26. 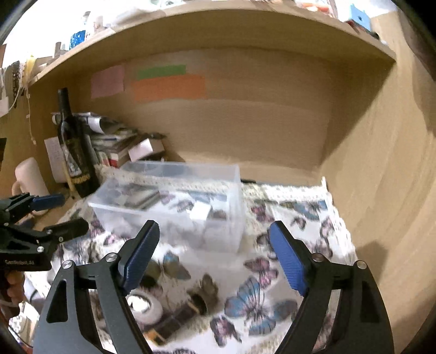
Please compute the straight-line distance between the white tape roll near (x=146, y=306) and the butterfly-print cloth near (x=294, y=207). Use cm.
Around 33.3 centimeters
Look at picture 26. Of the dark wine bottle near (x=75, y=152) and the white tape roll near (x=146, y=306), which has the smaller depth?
The white tape roll
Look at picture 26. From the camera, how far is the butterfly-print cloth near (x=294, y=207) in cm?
Around 33.7 centimeters
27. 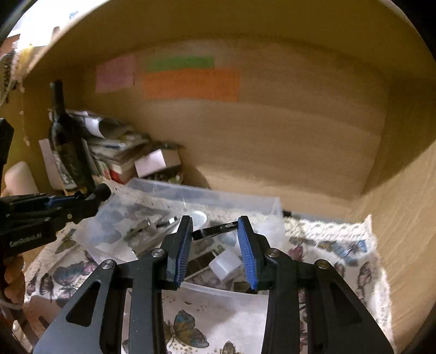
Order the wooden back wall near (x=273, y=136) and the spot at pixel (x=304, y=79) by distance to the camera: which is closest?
The spot at pixel (x=304, y=79)
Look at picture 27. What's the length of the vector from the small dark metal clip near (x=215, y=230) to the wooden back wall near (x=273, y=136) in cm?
Around 23.4 centimeters
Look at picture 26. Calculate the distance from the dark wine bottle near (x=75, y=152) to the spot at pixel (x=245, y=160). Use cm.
Around 43.0 centimeters
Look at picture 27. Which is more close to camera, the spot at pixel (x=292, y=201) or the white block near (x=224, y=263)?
The white block near (x=224, y=263)
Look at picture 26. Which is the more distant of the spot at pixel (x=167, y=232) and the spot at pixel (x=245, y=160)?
The spot at pixel (x=245, y=160)
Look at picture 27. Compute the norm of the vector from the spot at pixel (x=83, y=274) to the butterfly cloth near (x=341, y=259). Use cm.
Around 42.6 centimeters
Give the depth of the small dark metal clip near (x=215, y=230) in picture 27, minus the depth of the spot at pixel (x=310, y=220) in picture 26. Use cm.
-17.9 centimeters
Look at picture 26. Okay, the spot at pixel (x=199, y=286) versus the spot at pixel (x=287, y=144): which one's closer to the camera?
The spot at pixel (x=199, y=286)
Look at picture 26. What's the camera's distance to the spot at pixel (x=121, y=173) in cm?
Around 33.1 centimeters
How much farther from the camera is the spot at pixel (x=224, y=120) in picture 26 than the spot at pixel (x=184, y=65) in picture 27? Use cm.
12.5 centimeters
